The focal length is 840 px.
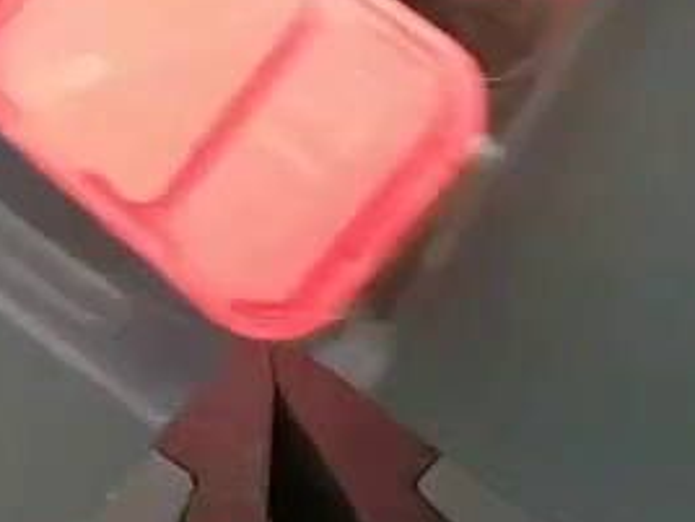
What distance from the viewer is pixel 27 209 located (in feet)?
0.674

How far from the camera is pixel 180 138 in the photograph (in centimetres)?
11.1

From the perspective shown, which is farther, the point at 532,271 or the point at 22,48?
the point at 532,271

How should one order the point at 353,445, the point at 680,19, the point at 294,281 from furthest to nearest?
the point at 680,19
the point at 294,281
the point at 353,445

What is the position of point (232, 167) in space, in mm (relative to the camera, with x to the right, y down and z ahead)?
(-16, -12, 111)

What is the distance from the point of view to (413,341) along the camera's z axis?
196 mm

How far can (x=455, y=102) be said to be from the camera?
10.9 centimetres

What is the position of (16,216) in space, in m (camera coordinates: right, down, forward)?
(-0.085, -0.011, 0.206)

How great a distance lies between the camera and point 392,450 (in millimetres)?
78

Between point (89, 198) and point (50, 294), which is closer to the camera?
point (89, 198)

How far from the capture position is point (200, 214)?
0.111 meters

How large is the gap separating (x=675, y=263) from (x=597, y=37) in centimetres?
5.0

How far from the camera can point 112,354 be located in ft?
0.666

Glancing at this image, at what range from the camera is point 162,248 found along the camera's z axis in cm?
11.2

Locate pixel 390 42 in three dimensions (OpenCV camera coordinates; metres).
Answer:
(0.005, -0.028, 0.109)

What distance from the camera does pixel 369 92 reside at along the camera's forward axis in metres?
0.109

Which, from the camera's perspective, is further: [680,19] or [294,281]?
[680,19]

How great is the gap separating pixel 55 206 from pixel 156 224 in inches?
4.07

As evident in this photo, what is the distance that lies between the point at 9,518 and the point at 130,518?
6.70 inches

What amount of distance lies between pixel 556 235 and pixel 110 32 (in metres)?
0.113

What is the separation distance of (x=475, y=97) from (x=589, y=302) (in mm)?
93

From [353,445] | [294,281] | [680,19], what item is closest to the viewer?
[353,445]
